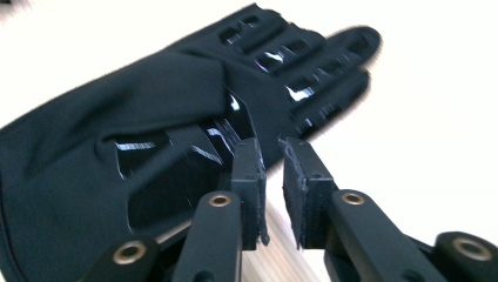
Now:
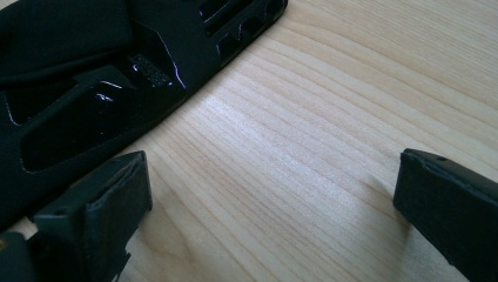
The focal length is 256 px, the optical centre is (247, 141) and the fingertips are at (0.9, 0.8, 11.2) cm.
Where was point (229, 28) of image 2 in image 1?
[310, 113]
